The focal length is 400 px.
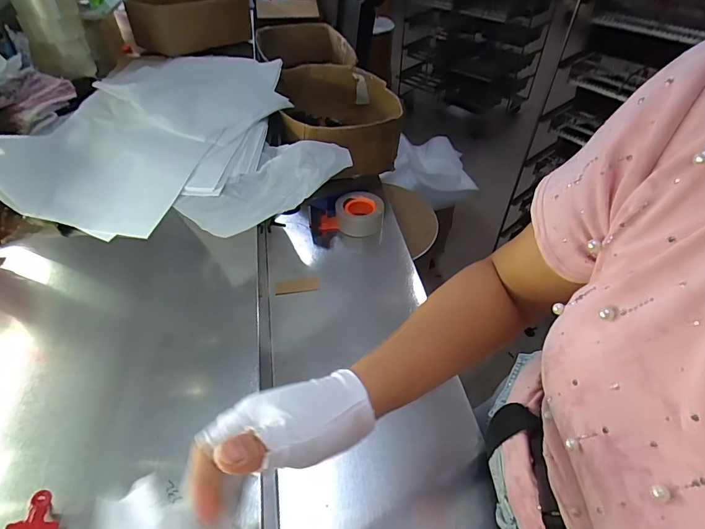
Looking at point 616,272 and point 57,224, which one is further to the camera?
point 57,224

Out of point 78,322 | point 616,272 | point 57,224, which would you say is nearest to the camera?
point 616,272

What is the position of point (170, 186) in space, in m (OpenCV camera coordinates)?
(-0.360, -0.153, 0.793)

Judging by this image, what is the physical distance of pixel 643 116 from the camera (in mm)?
215

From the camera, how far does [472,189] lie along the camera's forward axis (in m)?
1.84

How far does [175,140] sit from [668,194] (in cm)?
90.9

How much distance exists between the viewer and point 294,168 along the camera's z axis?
756 millimetres

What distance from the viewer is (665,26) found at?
1.63 m

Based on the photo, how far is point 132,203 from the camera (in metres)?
0.77

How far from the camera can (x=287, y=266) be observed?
0.89 metres

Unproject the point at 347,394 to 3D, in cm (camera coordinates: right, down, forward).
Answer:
(-0.4, 9.0, 27.9)

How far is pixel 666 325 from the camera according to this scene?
19.5 centimetres

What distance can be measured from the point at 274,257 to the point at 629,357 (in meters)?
0.76

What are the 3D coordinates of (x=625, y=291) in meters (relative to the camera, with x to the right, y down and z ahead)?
(0.148, 0.015, 0.218)

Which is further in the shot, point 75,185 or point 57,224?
point 75,185

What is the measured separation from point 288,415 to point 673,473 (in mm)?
204

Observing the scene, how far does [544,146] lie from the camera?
4.994 ft

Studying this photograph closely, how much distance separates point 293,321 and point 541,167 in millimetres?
1280

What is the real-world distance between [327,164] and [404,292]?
29.7cm

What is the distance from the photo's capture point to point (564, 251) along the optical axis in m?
0.28

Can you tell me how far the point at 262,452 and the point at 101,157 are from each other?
0.86m

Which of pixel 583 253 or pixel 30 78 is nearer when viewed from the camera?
pixel 583 253

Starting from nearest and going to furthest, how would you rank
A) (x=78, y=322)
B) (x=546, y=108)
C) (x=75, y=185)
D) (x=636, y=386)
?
(x=636, y=386) < (x=75, y=185) < (x=78, y=322) < (x=546, y=108)
